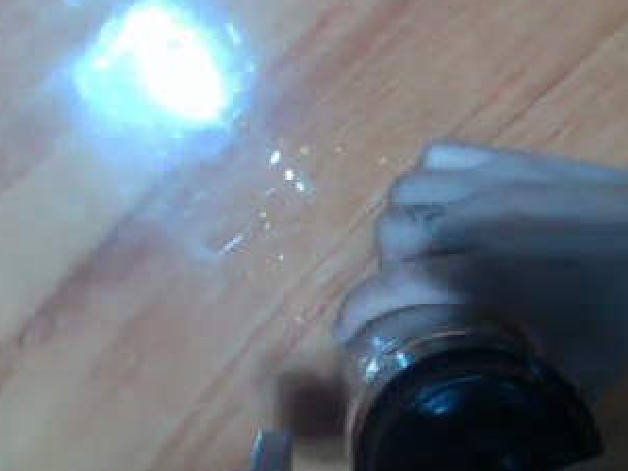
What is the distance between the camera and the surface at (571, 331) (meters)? 0.313 meters
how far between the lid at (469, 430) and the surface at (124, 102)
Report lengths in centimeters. 18.4 centimeters
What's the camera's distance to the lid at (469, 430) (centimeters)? 22.8 centimeters
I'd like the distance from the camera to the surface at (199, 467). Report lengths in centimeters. 35.5 centimeters
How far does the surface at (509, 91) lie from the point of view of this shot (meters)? 0.347 meters
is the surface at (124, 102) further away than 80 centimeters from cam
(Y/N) N
